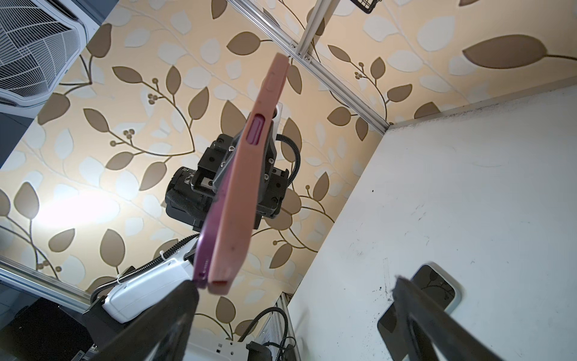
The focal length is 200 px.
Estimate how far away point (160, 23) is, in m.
0.642
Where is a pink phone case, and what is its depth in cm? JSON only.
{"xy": [241, 198], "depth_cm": 8.0}
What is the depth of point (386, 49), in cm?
50.5
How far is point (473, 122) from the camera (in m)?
0.447
